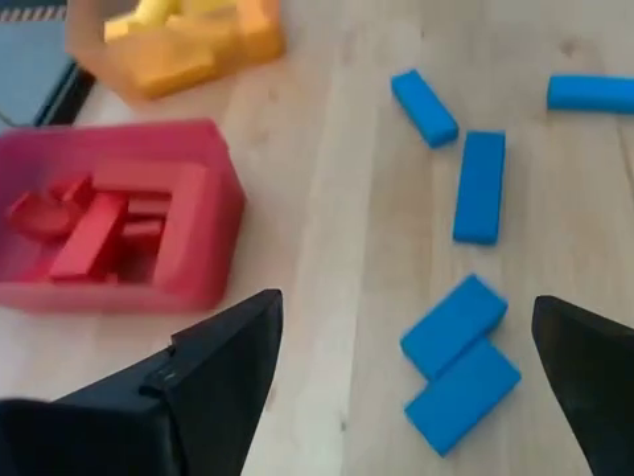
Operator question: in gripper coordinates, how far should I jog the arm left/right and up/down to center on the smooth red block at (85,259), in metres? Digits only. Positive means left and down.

[0.201, 0.051]

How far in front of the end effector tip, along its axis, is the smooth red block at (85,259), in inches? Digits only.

6.4

